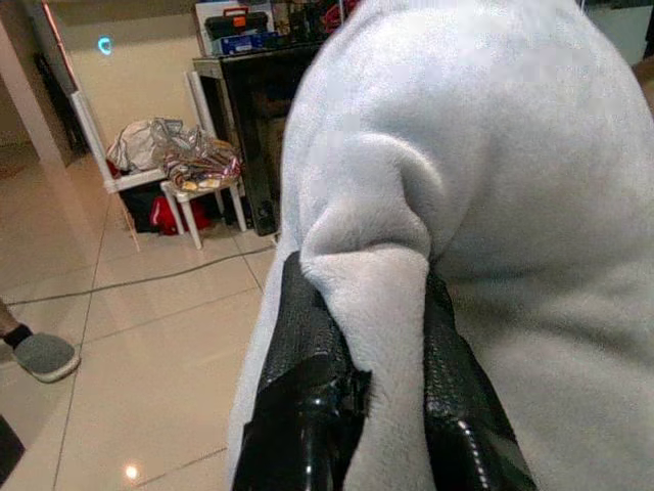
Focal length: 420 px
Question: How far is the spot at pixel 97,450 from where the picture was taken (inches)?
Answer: 38.7 inches from the camera.

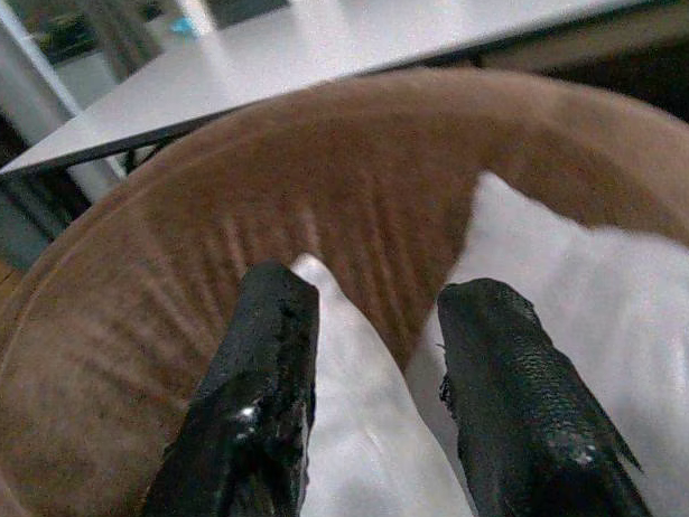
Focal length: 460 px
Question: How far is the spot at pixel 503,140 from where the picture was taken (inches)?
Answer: 16.0 inches from the camera.

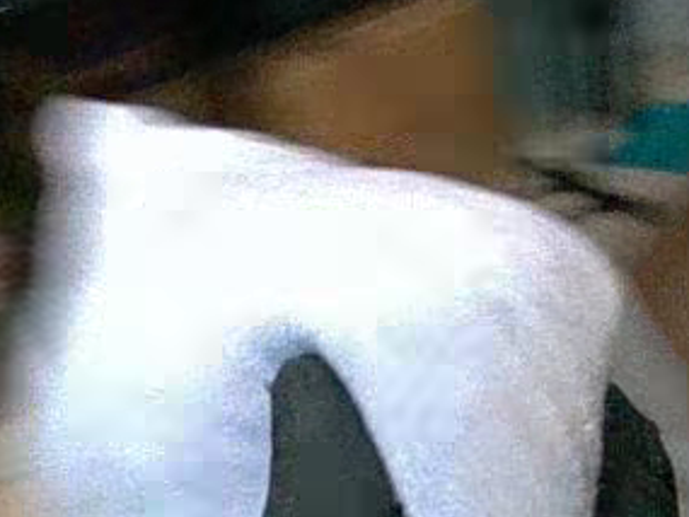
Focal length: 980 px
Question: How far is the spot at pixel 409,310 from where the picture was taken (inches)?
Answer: 3.1 inches from the camera.

